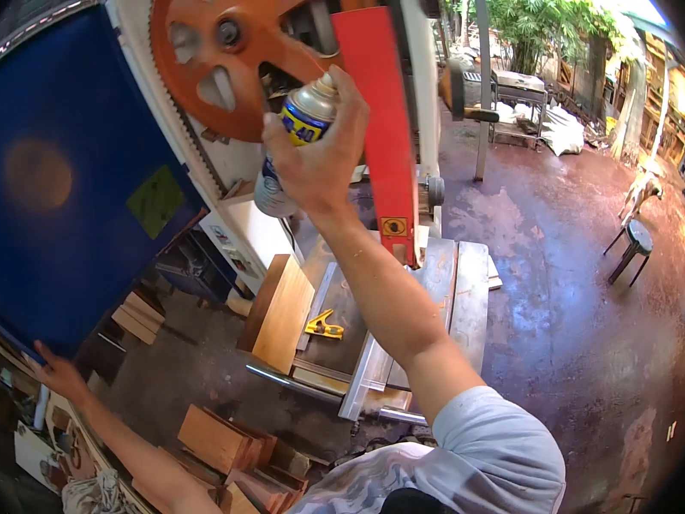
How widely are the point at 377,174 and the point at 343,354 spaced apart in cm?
48.3

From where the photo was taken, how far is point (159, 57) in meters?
0.283

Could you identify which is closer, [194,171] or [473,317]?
[194,171]

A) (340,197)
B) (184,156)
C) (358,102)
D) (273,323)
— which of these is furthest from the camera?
(273,323)

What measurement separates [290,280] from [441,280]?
42.4 centimetres

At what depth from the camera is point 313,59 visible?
0.861 feet

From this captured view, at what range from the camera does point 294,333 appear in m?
0.664

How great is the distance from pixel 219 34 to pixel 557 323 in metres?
2.107

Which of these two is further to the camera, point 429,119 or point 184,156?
point 184,156

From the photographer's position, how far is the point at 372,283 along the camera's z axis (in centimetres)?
29.1

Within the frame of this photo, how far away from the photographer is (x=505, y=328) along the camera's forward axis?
1381 millimetres

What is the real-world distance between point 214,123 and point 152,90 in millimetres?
154

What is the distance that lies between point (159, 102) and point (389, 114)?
16.42 inches

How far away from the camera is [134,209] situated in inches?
14.48

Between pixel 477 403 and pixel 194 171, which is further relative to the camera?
pixel 194 171

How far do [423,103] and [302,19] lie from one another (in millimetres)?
260

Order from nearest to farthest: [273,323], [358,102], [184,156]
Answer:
1. [358,102]
2. [184,156]
3. [273,323]

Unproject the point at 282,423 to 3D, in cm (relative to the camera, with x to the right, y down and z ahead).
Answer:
(-33.8, 98.4, 130.3)

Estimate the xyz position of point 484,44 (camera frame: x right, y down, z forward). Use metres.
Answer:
(1.129, -1.624, 1.304)

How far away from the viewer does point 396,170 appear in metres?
0.339

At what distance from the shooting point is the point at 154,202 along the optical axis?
415 mm

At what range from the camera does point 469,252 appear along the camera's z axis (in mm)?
771

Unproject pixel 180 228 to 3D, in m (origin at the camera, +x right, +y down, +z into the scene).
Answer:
(-0.355, -0.061, 0.499)
